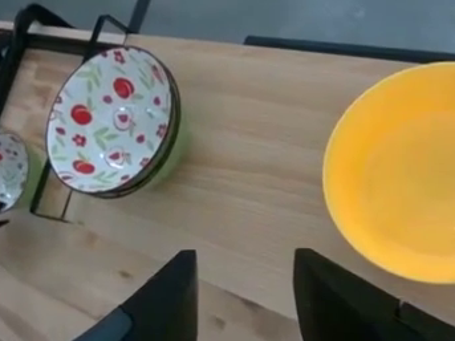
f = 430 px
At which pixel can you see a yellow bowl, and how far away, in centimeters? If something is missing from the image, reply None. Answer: column 451, row 169, 26.0 cm
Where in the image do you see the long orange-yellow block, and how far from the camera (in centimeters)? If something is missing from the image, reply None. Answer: None
